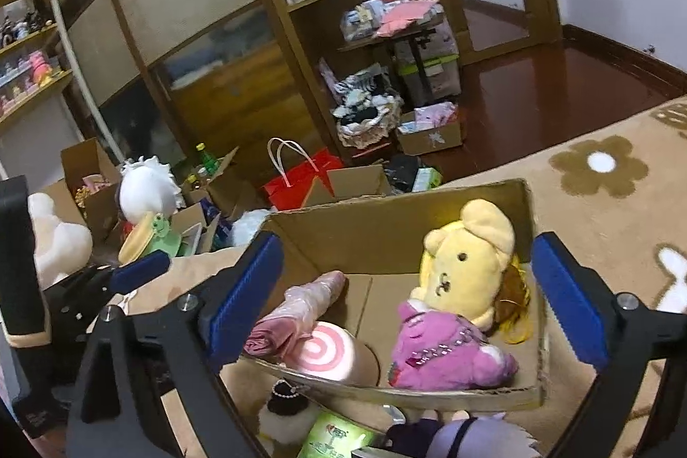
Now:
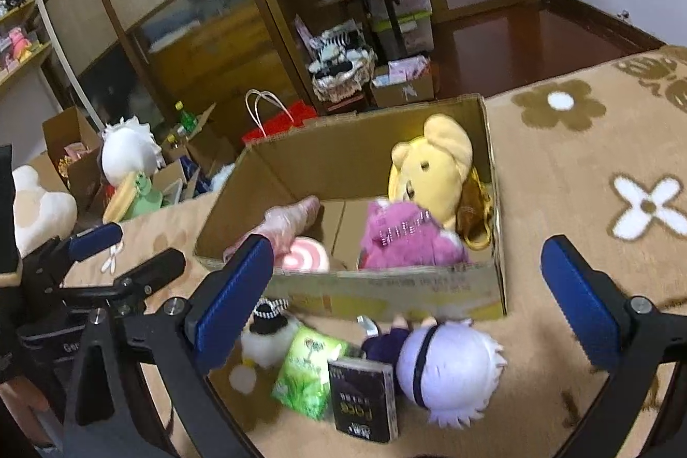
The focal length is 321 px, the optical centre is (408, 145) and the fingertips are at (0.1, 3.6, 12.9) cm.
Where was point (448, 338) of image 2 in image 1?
[481, 436]
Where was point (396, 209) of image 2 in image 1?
[433, 323]
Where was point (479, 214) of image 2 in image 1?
[519, 303]
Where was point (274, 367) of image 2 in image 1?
[293, 445]
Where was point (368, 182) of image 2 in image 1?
[397, 259]
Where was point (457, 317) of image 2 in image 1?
[490, 411]
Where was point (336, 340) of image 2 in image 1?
[360, 427]
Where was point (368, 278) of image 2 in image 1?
[399, 394]
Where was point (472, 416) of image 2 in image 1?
out of view
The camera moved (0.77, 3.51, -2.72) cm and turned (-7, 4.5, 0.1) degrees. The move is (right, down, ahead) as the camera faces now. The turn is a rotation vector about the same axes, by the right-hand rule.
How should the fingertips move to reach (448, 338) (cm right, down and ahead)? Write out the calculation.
In image 1: (481, 436)
Lens distortion: too large to triangulate
Depth by eye ≈ 18.5 cm
Right of the camera ≈ 2.7 cm
Down from the camera ≈ 12.9 cm
From the fingertips = (right, down, depth) - fingertips = (2.7, 12.9, 18.5) - (0.1, 3.6, 12.9) = (2.6, 9.3, 5.6) cm
If I closed now, would that point be between the fingertips? no
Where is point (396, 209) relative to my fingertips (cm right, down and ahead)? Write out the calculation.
In image 1: (433, 323)
Lens distortion: too large to triangulate
Depth by eye ≈ 17.3 cm
Right of the camera = (x - centre x) × depth / focal length = (396 - 408) × 17.3 / 321 = -0.6 cm
Down from the camera = (y - centre y) × depth / focal length = (209 - 145) × 17.3 / 321 = 3.4 cm
From the fingertips = (right, down, depth) - fingertips = (-0.6, 3.4, 17.3) - (0.1, 3.6, 12.9) = (-0.7, -0.2, 4.4) cm
If I closed now, would that point be between the fingertips? no
